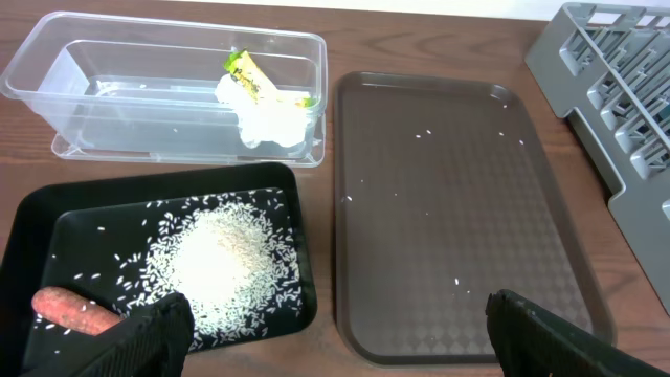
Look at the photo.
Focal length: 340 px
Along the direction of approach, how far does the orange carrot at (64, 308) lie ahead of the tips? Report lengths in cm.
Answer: approximately 15.5 centimetres
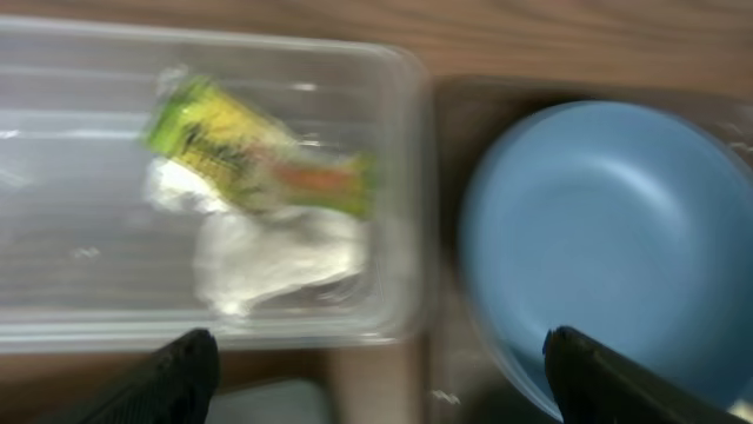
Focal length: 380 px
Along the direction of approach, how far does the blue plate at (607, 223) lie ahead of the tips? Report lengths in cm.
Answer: approximately 17.7 centimetres
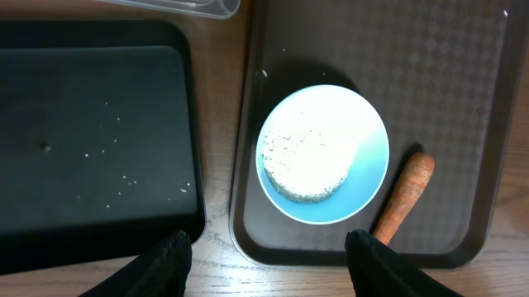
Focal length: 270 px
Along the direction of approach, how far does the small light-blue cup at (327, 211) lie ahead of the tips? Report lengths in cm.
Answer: approximately 13.6 centimetres
